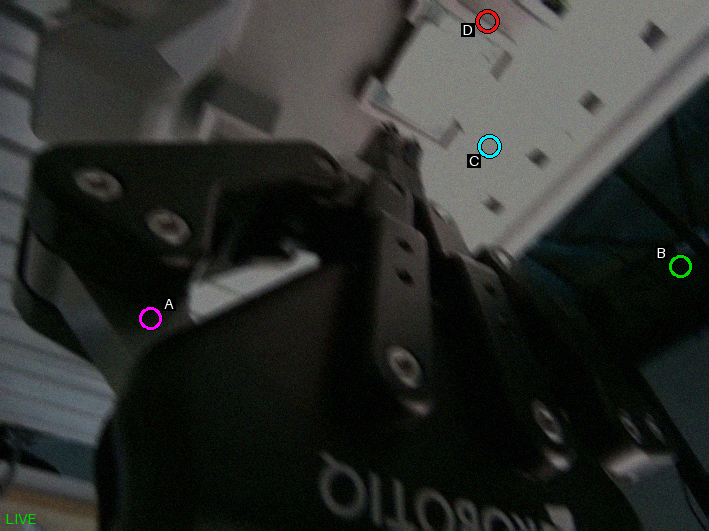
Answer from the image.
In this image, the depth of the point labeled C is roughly 10.4in.
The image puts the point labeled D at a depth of 8.5in.
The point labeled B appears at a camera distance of 53.0in.
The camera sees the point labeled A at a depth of 2.9in.
